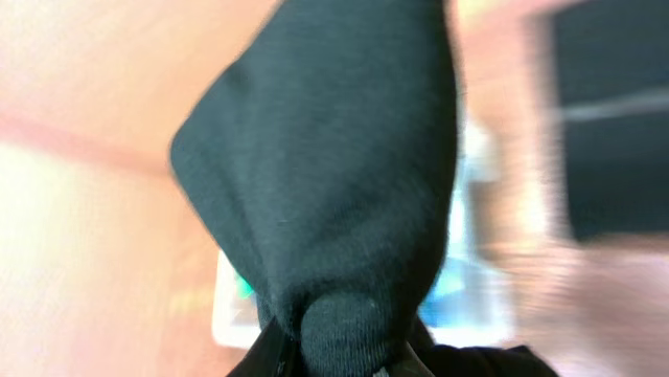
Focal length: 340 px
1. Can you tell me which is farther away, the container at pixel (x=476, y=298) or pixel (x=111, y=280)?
Pixel (x=111, y=280)
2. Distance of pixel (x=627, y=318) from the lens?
0.276 m
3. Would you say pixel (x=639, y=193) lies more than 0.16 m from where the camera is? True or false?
True
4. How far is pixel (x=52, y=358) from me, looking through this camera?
0.666 m
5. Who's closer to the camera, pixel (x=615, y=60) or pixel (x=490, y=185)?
Pixel (x=615, y=60)
